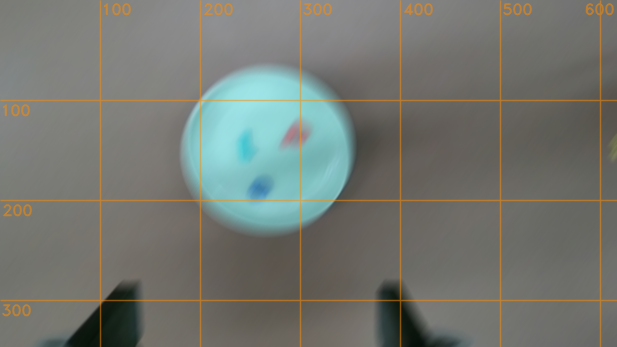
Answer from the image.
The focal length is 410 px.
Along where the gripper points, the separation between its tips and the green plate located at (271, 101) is 12.7 inches.
